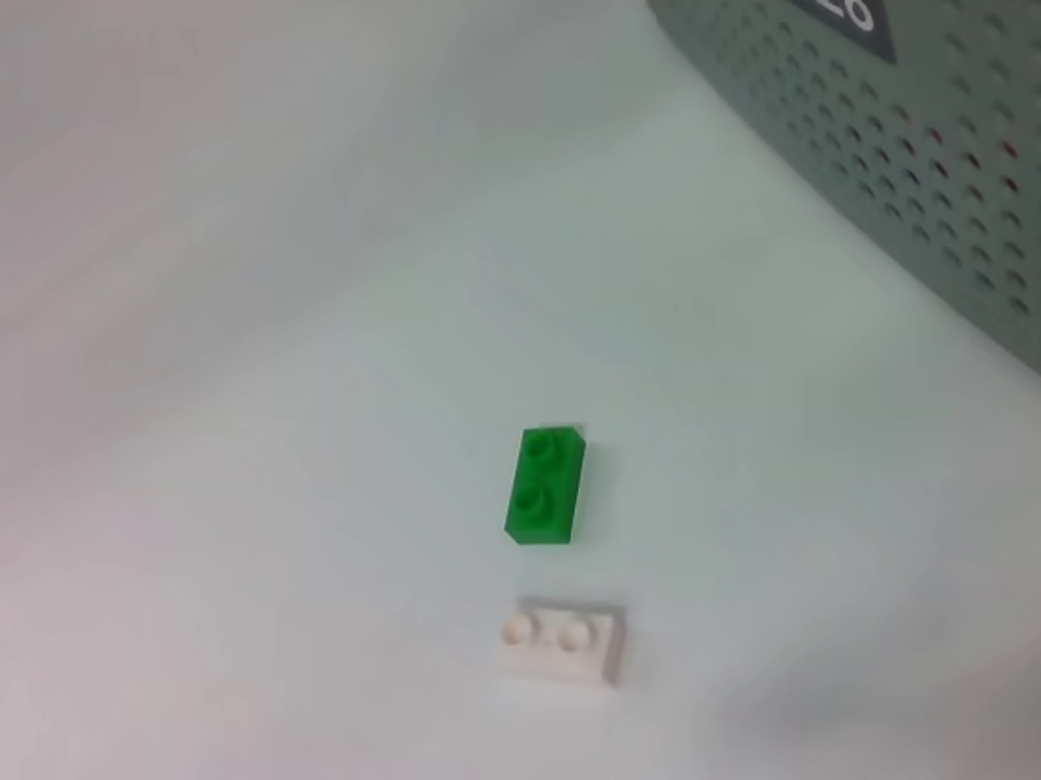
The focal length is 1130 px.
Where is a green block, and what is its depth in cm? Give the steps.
Location: (543, 484)
Edge pixels: (535, 543), (556, 425)
Span in the image = √((556 − 535)² + (543 − 425)²) = 120 px
Real span ≈ 3.3 cm
Depth = focal length × real span ÷ span in the image = 1130 × 3.3 ÷ 120 = 31.1 cm
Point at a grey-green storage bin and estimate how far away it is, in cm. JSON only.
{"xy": [971, 125], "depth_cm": 21.7}
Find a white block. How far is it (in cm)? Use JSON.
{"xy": [558, 640], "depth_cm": 27.9}
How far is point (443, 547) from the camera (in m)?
0.317
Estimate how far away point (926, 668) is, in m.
0.254
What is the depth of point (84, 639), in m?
0.347
